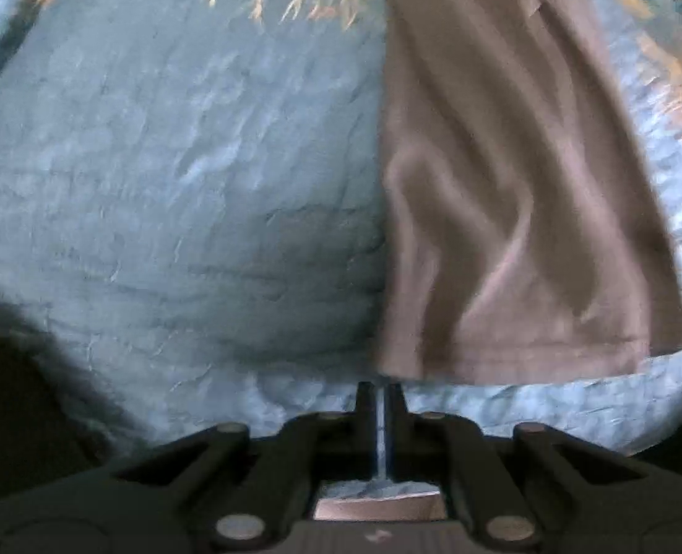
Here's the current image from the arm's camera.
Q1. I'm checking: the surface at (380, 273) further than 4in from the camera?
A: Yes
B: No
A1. A

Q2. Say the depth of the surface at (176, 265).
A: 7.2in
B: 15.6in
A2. A

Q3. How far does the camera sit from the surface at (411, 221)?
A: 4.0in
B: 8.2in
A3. B

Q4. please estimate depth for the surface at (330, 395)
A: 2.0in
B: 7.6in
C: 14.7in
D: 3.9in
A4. B

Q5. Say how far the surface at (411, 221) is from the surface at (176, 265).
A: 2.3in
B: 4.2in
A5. B

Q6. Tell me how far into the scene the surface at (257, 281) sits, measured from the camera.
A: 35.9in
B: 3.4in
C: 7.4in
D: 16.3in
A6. C

